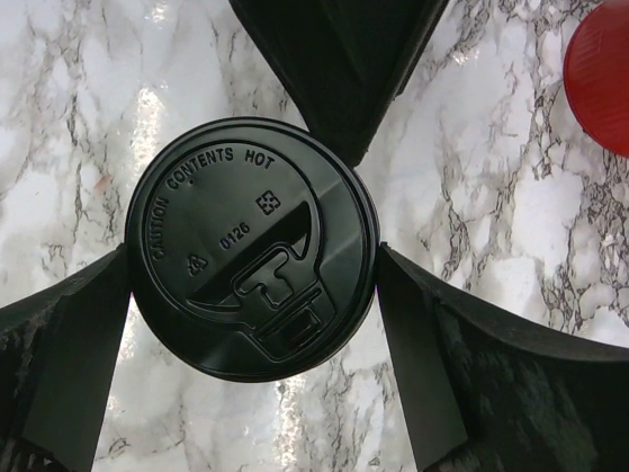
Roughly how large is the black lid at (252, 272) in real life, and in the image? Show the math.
Actual size ≈ 8.3 cm
Edges: (252, 118), (252, 380)
Apparent size = 380 - 118 = 262 px
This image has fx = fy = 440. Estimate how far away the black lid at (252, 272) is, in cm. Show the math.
Depth = focal length * actual size / apparent size = 440 * 8.3 / 262 = 13.9 cm
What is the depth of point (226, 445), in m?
0.259
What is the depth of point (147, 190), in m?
0.147
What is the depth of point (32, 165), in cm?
26.3
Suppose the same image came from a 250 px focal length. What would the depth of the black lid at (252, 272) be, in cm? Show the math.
Depth = focal length * actual size / apparent size = 250 * 8.3 / 262 = 7.9 cm
